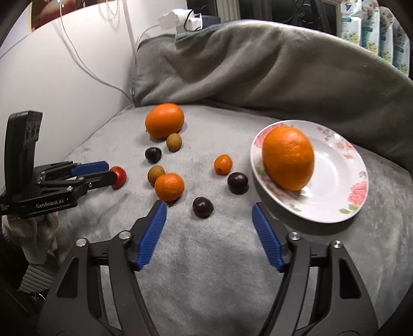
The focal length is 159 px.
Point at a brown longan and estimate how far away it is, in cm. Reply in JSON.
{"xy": [155, 174], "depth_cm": 20.4}
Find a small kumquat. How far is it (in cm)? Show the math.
Position in the image: (223, 163)
Endpoints: (223, 154), (223, 175)
Apparent size = 175 - 154 = 21 px
True size: about 2.8 cm
Distance from the camera = focal length * true size / apparent size = 159 * 2.8 / 21 = 21.2 cm
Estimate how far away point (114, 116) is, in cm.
41.1
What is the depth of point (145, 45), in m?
0.338
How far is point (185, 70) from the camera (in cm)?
33.3
